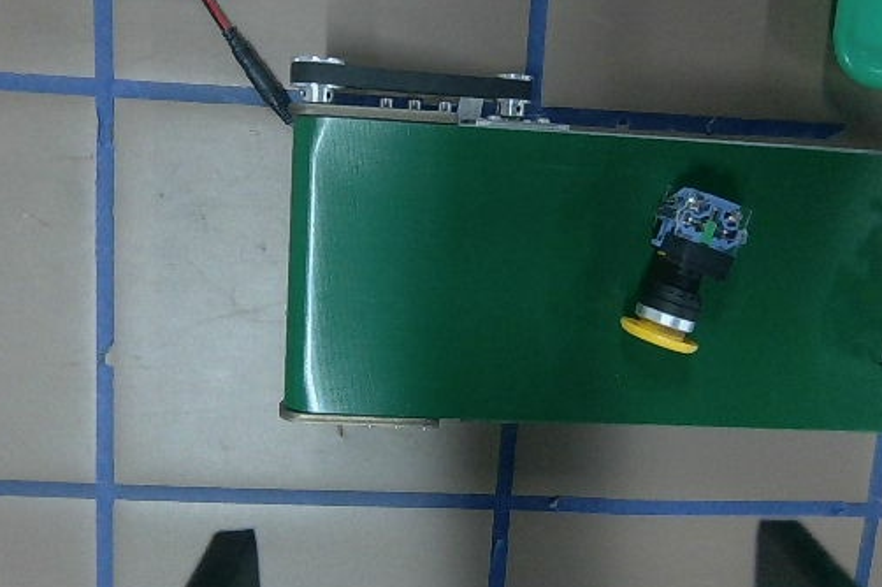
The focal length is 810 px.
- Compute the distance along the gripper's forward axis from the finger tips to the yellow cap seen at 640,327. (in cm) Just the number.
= 24.2
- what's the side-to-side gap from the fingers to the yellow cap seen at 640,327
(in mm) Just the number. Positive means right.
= 86
